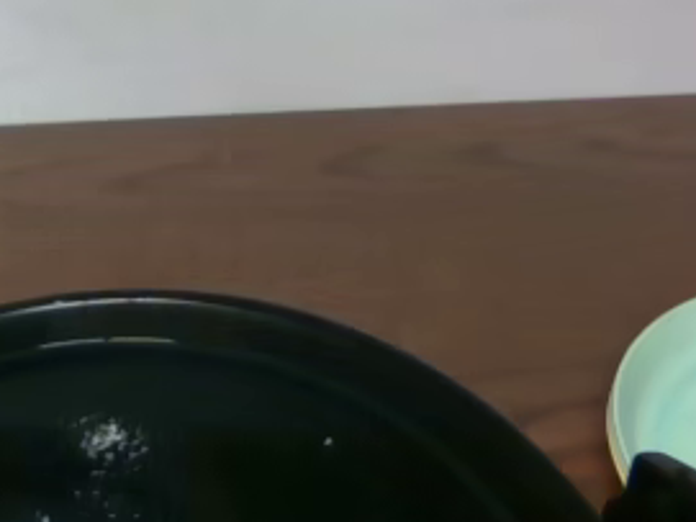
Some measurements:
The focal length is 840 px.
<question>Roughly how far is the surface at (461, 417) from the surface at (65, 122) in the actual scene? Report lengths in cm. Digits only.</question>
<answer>40.3</answer>
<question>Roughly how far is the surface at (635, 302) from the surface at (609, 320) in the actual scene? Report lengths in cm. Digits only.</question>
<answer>2.0</answer>
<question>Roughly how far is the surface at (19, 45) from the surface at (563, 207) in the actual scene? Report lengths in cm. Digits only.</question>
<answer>37.8</answer>
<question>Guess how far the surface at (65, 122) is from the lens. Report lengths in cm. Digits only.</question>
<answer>59.6</answer>
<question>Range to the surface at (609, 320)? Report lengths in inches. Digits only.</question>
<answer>16.0</answer>
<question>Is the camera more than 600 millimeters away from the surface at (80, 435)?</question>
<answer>no</answer>
